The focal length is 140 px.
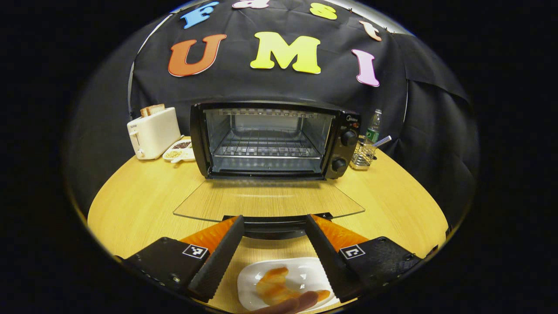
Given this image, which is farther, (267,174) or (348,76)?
(348,76)

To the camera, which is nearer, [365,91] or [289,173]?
[289,173]

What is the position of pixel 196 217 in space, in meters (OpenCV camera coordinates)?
(-0.145, 0.119, 0.198)

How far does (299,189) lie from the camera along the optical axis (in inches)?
11.63

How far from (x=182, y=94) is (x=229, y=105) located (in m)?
0.522

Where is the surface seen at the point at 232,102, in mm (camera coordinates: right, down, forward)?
(-72, -104, 199)

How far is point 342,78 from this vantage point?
526 millimetres

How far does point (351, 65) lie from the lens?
1.591ft

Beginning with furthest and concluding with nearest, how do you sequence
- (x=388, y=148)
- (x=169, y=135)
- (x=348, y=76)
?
(x=388, y=148) > (x=348, y=76) > (x=169, y=135)

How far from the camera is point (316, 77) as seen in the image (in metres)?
0.534

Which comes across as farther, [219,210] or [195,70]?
[195,70]

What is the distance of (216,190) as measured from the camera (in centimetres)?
26.9

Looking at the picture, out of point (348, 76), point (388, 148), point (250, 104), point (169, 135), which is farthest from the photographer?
point (388, 148)

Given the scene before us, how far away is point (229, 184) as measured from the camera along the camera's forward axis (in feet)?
0.954

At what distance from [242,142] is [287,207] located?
0.738 feet

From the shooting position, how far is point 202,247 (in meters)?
0.069

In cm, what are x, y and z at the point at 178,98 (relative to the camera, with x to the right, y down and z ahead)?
(-47.3, -32.8, 47.7)

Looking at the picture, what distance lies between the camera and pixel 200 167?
258mm

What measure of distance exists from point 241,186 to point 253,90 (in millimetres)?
480

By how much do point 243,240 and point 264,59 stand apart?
27.98 inches

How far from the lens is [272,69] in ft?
1.634

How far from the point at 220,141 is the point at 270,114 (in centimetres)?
16.0

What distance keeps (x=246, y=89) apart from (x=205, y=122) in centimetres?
42.0
